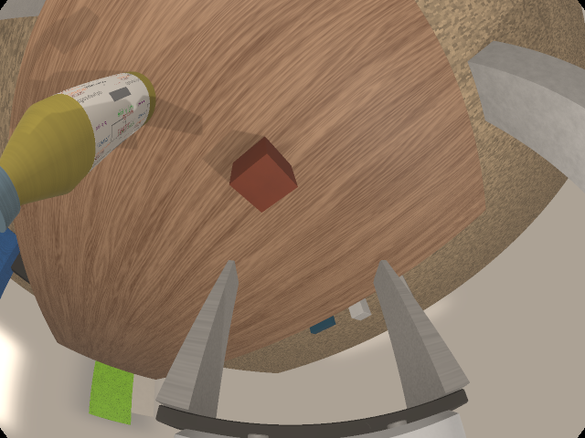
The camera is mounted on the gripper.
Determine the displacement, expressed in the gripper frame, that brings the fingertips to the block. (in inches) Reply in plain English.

Estimate: 1.3 in to the left, 0.7 in up and 4.0 in forward.

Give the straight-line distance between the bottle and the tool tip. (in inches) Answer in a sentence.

The gap is 5.7 in.

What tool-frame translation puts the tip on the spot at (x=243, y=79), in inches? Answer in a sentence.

Move 2.0 in to the left, 4.0 in up and 5.0 in forward.

